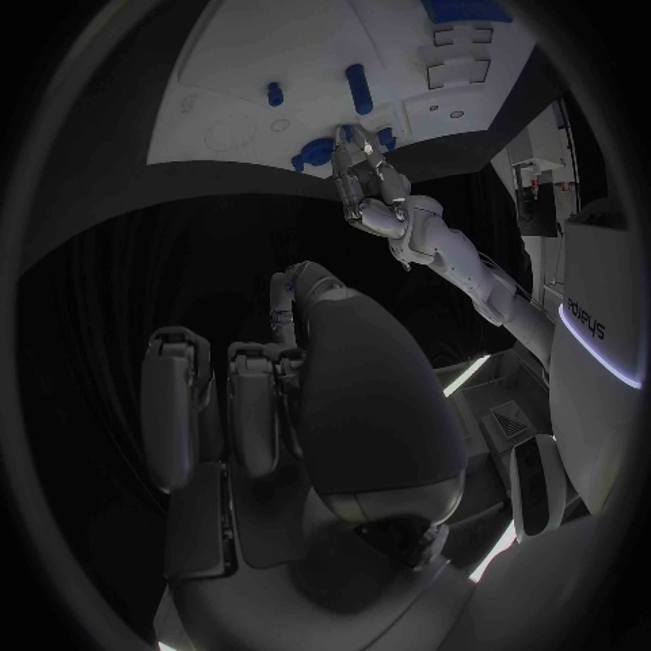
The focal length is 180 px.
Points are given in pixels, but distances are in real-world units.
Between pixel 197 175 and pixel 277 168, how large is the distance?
149 mm

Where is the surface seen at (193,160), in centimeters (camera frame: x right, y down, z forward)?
(-16.5, -16.9, 16.3)

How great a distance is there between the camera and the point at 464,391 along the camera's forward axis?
231.3cm

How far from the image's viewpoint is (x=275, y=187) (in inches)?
14.96

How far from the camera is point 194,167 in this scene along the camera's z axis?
0.18 m

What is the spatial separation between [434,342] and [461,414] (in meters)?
1.75

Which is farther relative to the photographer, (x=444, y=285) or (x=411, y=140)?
(x=444, y=285)

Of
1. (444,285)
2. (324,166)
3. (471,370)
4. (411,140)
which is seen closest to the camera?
(411,140)

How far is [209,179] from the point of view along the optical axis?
227 millimetres

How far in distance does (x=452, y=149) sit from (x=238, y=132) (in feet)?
1.54

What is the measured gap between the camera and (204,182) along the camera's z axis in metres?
0.23

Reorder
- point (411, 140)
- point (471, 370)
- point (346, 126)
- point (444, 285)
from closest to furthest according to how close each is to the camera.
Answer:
point (346, 126) → point (411, 140) → point (444, 285) → point (471, 370)

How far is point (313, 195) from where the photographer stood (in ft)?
1.81

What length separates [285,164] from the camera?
0.28 meters

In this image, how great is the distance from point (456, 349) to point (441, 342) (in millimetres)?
174

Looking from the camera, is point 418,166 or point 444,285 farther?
point 444,285

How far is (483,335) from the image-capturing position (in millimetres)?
1147

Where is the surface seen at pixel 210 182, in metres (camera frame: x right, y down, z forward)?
(-0.187, -0.192, 0.238)

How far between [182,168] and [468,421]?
3260 millimetres

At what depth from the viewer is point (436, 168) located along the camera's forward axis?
17.61 inches

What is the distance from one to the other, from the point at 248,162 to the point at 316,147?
108 millimetres

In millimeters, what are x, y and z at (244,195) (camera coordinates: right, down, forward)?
(-170, -228, 346)

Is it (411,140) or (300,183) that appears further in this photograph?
(300,183)
